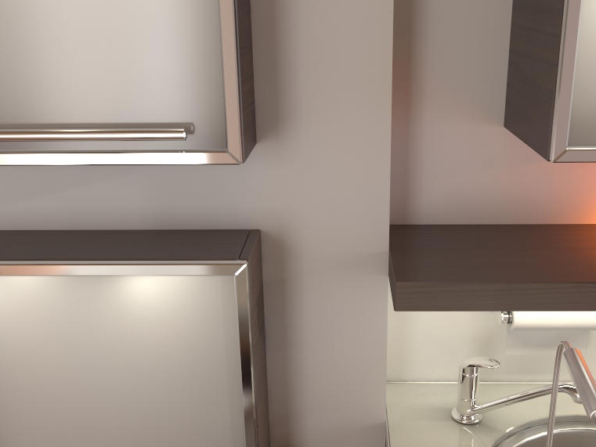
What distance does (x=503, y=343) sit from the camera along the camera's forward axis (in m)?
1.42

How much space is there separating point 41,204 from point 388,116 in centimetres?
62

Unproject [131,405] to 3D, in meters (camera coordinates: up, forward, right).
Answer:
(-0.30, 1.16, -0.28)

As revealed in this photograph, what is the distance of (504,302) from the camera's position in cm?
107

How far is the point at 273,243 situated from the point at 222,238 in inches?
3.9

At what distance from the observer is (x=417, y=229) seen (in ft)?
4.35

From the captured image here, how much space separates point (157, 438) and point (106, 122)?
535 mm

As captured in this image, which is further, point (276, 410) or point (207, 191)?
point (276, 410)

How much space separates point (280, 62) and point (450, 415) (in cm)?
74

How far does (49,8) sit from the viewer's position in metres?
0.98

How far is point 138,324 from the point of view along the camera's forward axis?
43.9 inches

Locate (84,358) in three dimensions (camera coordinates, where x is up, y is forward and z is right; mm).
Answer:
(-220, 1139, -346)

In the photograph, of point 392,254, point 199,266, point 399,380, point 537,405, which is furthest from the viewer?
point 399,380

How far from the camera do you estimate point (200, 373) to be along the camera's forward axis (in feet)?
3.72

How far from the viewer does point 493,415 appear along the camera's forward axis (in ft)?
4.38

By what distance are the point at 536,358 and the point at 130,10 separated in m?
1.03

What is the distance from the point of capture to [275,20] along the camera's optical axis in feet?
3.66

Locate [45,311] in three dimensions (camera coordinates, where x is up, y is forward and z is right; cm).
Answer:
(-14, 112, -40)

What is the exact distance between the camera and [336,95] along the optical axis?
1.14 metres

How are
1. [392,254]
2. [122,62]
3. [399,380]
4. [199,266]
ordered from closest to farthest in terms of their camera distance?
1. [122,62]
2. [199,266]
3. [392,254]
4. [399,380]

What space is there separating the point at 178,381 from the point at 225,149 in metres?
0.40

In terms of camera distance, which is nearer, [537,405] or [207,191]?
[207,191]

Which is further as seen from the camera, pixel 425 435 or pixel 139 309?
pixel 425 435
